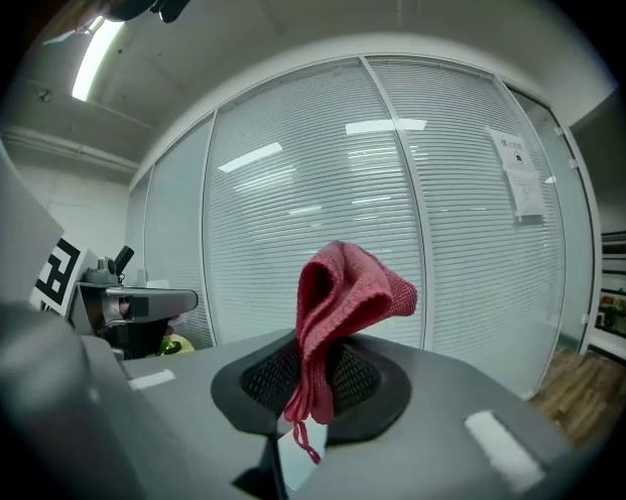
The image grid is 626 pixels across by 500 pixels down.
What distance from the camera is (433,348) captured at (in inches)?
18.50

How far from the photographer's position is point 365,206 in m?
0.56

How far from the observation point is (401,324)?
0.53m

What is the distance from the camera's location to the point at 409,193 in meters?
0.52

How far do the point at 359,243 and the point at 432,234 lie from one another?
0.29 m

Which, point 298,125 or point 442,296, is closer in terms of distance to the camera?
point 442,296

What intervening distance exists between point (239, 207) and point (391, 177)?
710 millimetres

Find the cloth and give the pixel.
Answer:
(344, 291)

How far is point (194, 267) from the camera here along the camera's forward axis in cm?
76.5

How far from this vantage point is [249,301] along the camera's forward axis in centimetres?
69.3

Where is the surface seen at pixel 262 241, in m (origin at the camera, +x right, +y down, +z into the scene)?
(-0.230, -0.039, 0.676)

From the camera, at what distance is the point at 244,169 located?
0.70 m

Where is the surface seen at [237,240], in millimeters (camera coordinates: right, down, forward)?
(-374, -47, 710)

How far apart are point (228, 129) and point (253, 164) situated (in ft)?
1.37

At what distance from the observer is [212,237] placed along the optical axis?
0.75 meters

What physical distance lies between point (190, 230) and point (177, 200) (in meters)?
0.30

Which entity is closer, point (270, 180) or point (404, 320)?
point (404, 320)

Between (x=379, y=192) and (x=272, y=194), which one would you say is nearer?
(x=379, y=192)
